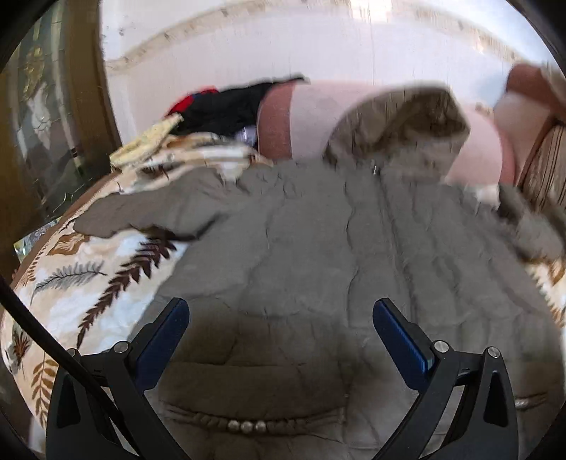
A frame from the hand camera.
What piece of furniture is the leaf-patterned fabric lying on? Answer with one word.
Bed
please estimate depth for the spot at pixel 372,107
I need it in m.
It's about 0.312 metres away.
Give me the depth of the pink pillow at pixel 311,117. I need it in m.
The camera is 0.467 metres from the pink pillow at pixel 311,117.
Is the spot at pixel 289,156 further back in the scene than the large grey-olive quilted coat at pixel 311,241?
yes
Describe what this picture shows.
A grey-olive hooded coat is spread out on a bed with leaf-patterned bedding, with pink cushions behind it and two dark gripper fingers in the foreground.
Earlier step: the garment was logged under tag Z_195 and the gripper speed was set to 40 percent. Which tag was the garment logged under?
The garment was logged under tag Z_195.
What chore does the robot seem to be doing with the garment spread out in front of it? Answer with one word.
Folding
